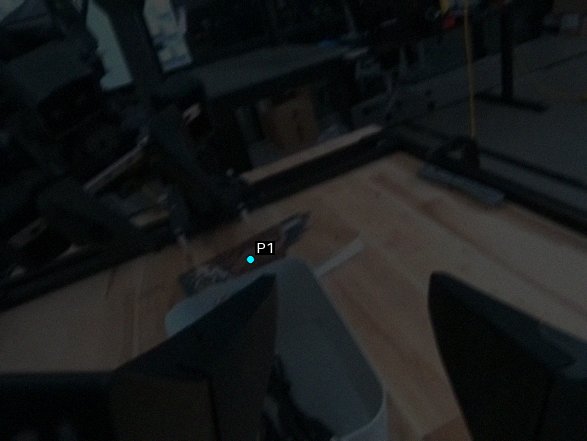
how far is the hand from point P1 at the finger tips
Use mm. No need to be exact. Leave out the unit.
448

